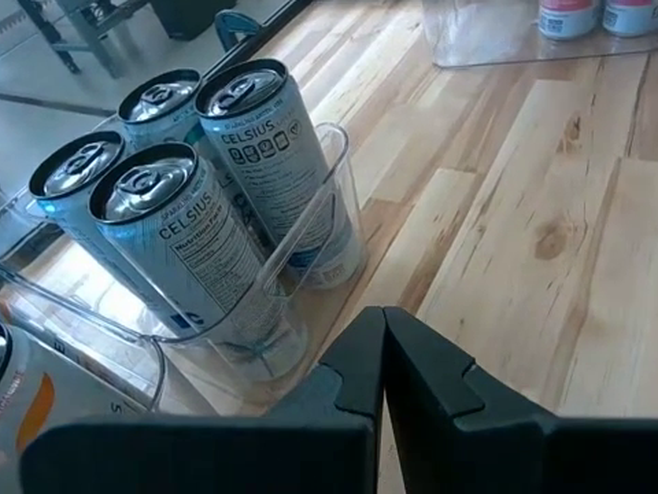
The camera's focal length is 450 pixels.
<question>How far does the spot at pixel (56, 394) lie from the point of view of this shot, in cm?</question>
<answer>16.7 cm.</answer>
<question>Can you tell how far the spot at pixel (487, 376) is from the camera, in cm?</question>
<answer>6.8 cm.</answer>
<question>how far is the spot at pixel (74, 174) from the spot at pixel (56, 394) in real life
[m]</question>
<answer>0.118 m.</answer>
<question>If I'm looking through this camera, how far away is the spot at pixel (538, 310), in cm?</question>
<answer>27.6 cm.</answer>
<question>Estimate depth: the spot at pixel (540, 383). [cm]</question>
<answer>24.7 cm.</answer>
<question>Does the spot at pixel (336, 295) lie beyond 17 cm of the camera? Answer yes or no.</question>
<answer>Yes.</answer>
